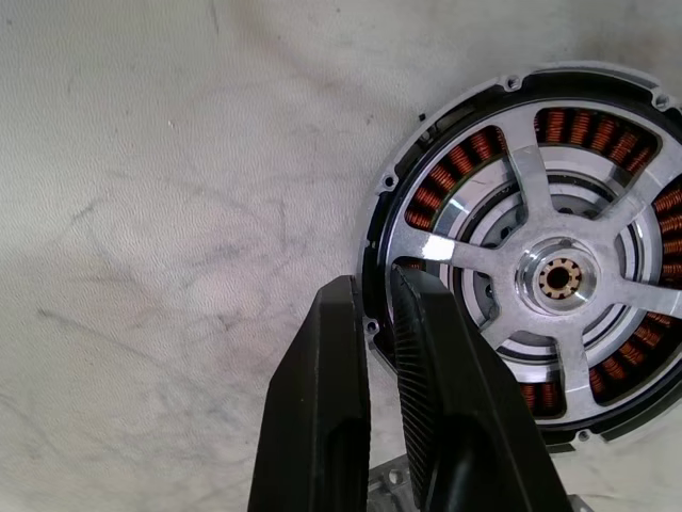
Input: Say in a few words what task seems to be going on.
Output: gripping a motor part
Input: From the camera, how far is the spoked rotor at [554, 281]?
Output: approximately 10.8 cm
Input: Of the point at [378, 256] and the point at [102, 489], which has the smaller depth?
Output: the point at [378, 256]
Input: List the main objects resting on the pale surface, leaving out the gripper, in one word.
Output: motor
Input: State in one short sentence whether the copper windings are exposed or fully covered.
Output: The copper windings are exposed through the gaps between the spokes.
